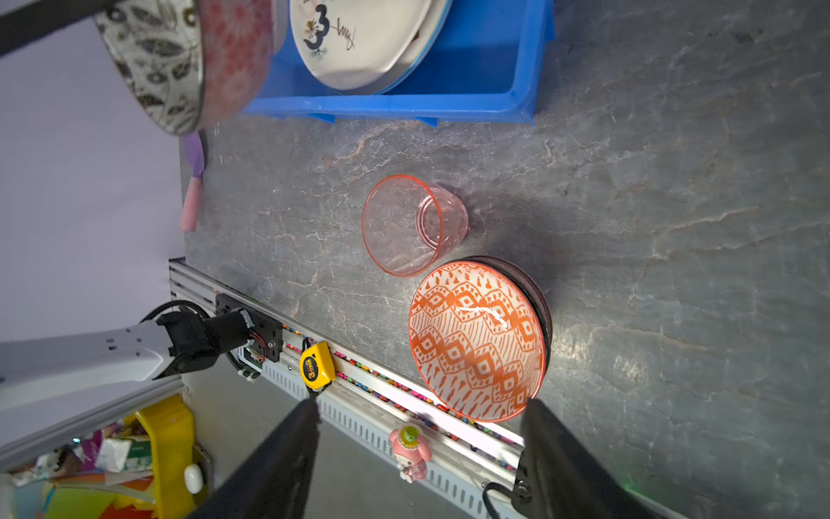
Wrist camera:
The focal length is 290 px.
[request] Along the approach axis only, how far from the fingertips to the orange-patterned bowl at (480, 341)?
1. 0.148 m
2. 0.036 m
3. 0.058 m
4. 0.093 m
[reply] 1
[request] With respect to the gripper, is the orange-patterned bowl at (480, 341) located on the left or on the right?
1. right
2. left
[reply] 1
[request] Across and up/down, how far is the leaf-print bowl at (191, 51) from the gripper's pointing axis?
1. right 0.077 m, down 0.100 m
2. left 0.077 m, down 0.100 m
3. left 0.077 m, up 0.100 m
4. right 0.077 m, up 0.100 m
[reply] 3
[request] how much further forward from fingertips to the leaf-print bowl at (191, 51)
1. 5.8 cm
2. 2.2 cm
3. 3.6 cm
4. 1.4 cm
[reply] 1
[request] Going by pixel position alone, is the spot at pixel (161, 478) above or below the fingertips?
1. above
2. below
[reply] 2
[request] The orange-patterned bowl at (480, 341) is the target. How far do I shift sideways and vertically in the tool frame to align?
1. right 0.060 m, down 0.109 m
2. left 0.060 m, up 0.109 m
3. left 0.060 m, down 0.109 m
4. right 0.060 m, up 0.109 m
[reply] 1
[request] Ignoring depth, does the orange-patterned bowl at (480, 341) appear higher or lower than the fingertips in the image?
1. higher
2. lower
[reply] 1
